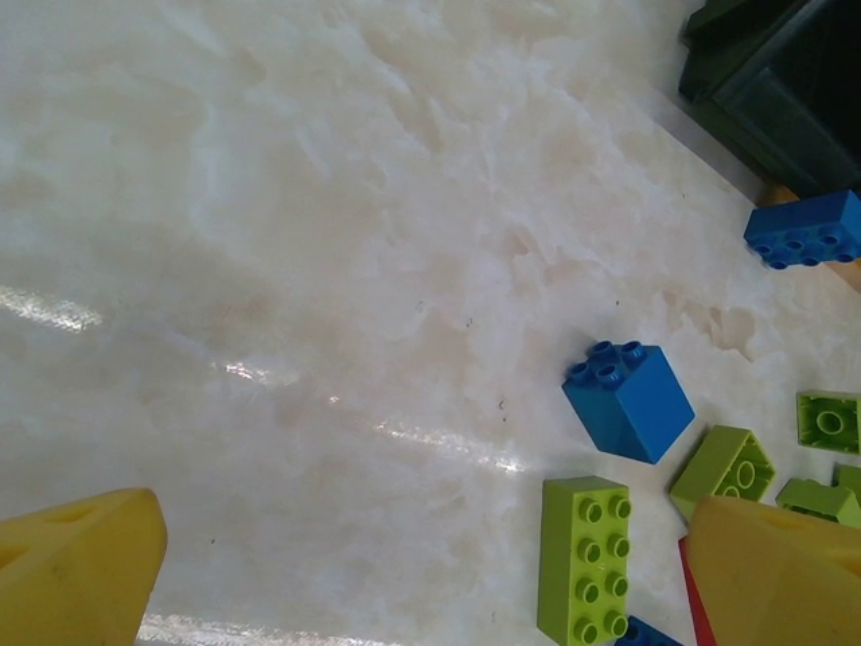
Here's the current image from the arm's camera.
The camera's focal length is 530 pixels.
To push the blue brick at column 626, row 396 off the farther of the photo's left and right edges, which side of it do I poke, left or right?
Right
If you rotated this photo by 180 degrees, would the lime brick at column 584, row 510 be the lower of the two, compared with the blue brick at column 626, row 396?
No
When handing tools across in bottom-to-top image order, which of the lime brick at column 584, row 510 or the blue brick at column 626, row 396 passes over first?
The lime brick
